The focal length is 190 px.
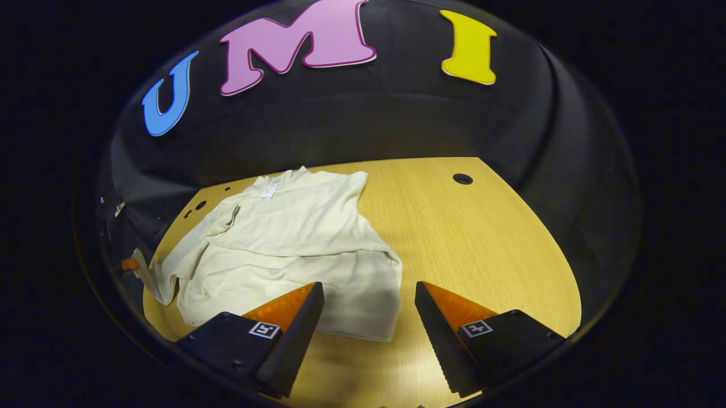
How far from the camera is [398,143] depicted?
18.85 inches

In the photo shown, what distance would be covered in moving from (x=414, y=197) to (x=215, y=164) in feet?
2.066

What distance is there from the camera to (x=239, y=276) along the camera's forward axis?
0.228 metres

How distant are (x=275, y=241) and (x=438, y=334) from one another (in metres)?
0.316

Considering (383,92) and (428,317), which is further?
(383,92)

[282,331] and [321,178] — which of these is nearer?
[282,331]

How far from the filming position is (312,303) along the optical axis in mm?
108

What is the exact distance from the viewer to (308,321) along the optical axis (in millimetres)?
93

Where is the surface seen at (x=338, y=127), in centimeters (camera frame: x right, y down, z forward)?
(-6.6, -23.6, 41.8)

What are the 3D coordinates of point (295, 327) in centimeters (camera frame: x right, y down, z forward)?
(-3.8, 7.4, 7.5)

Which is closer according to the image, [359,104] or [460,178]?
[359,104]

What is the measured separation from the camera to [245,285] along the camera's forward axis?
8.69 inches

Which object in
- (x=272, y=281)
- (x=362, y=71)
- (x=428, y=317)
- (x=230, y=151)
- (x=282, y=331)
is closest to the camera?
(x=282, y=331)

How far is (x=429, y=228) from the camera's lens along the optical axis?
0.315m

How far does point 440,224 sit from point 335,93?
1.284 feet

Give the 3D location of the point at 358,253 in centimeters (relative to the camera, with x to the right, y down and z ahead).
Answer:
(-0.9, 7.8, 27.4)

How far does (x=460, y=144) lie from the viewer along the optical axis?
1.580 feet

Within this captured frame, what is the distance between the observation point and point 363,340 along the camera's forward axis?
0.565ft

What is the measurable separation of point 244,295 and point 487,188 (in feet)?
1.910

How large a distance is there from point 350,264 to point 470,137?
53.0 centimetres

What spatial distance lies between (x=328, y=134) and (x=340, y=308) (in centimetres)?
44.0

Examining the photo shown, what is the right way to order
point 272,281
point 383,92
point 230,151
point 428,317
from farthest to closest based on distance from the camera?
point 230,151, point 383,92, point 272,281, point 428,317

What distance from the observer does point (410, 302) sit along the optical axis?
213mm
